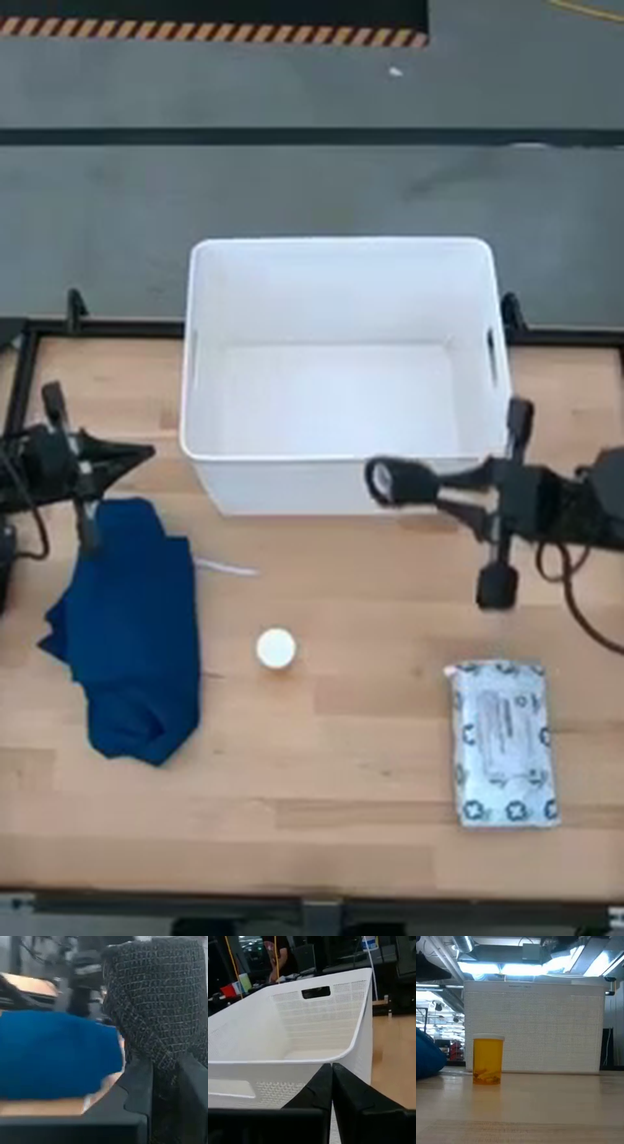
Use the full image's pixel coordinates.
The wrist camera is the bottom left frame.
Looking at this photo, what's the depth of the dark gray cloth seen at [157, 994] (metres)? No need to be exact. That's 0.10 m.
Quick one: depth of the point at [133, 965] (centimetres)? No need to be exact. Somewhere near 11 cm.
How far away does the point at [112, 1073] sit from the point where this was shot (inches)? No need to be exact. 21 in, roughly.
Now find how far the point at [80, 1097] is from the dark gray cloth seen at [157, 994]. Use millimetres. That's roughly 418 mm.
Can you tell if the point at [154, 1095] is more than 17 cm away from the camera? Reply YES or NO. NO.
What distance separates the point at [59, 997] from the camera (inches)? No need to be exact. I'd estimate 27 in.
